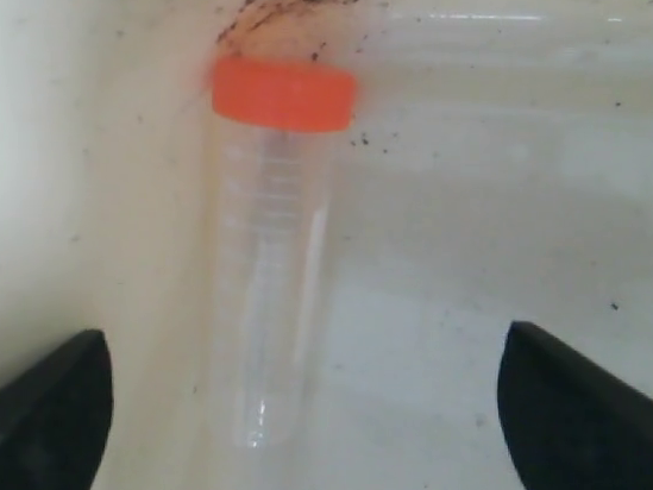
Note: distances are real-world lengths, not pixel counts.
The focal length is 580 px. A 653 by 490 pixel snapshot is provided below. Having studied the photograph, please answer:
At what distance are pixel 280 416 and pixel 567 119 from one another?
4.49 inches

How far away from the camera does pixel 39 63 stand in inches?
3.39

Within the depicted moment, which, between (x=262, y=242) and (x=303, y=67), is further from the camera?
(x=262, y=242)

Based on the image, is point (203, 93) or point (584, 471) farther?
point (203, 93)

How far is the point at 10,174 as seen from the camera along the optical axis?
3.50 inches

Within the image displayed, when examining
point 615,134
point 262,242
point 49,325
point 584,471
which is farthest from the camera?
point 262,242

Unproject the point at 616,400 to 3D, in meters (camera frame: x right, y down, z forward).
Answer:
(0.043, 0.023, 0.092)

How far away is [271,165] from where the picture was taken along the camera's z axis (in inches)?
5.93

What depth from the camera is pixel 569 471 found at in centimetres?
8.4

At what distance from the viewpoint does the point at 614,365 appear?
0.15m

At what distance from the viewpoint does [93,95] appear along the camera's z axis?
101mm

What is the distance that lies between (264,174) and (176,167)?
25 millimetres

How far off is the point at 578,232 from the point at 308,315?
2.87 inches

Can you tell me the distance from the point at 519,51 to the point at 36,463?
122 mm

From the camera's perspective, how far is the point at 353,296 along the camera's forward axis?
0.16m

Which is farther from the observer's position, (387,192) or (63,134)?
(387,192)

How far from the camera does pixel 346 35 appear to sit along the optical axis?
0.14m

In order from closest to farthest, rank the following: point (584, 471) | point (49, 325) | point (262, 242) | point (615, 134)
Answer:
point (584, 471) → point (49, 325) → point (615, 134) → point (262, 242)

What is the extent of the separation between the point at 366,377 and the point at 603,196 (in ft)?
0.25

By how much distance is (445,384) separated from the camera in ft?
0.53

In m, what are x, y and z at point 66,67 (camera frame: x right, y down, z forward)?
(-0.041, -0.028, 0.091)

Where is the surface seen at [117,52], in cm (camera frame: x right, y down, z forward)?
(-3.7, -3.4, 10.2)
